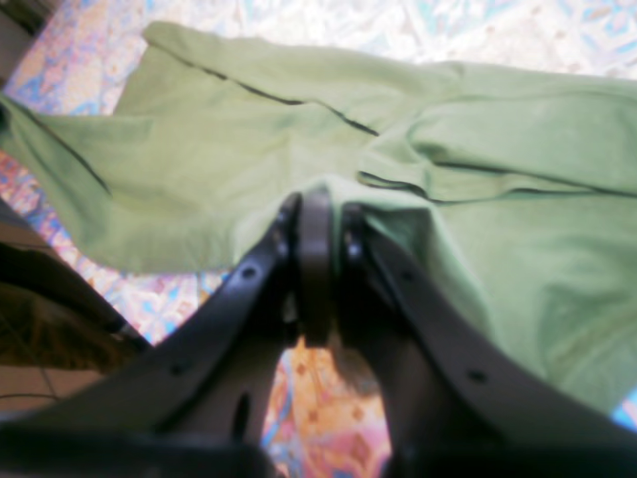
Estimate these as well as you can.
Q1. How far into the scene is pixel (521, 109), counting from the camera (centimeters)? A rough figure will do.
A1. I'd estimate 26 centimeters.

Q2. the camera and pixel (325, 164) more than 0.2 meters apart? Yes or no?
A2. yes

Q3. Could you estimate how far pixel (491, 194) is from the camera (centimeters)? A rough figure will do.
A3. Somewhere near 25 centimeters.

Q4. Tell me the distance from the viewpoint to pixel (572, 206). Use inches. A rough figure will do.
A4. Pixel (572, 206) sits about 9 inches away.

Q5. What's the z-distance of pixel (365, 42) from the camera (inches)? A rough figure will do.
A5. Around 14 inches.

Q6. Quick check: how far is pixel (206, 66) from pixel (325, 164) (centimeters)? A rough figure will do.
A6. Estimated: 23 centimeters.

